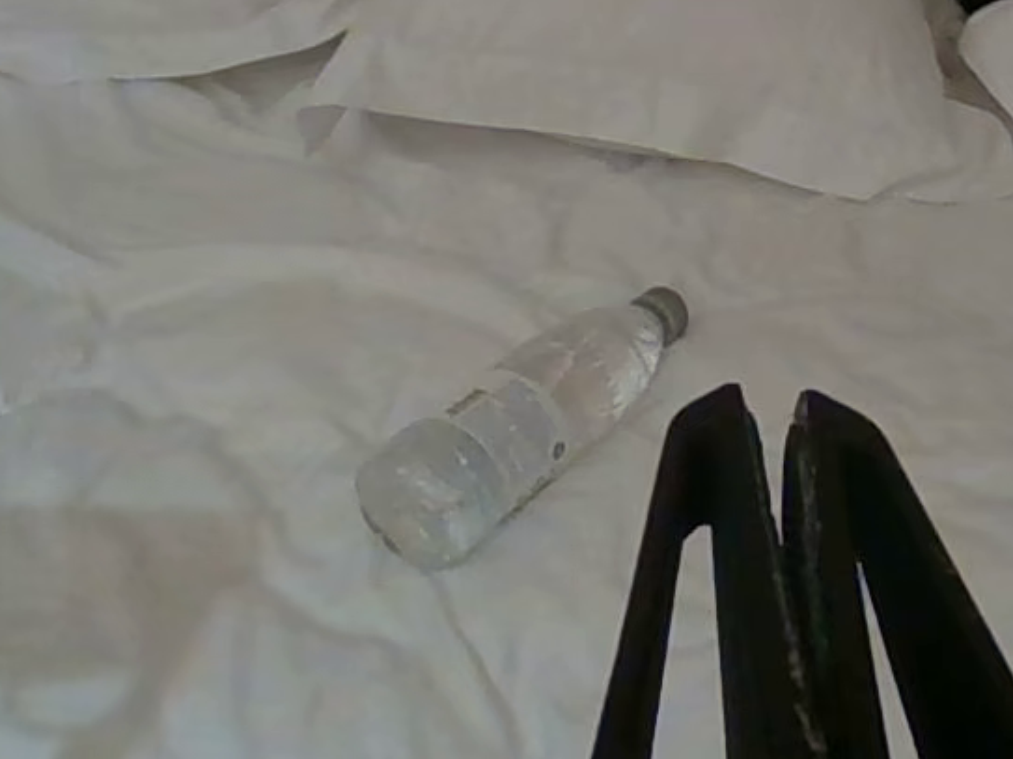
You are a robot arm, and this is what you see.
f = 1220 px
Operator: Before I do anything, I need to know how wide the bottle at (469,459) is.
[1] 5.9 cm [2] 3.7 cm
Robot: [1]
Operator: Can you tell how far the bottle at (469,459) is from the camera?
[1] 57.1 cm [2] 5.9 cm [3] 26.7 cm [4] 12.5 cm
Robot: [1]
